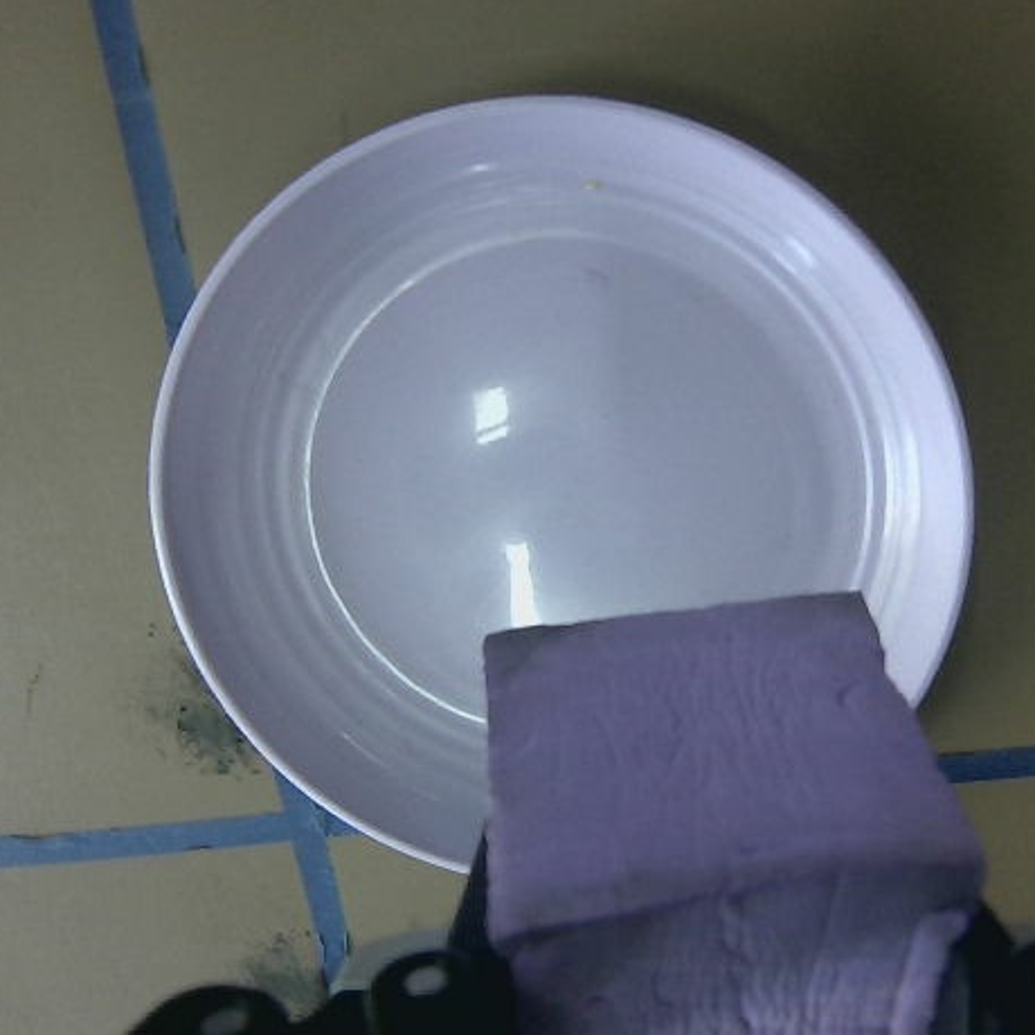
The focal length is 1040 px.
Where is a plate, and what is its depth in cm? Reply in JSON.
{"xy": [552, 358], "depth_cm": 25.8}
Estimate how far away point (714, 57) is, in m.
0.241
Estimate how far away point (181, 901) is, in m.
0.311
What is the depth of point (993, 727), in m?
0.286
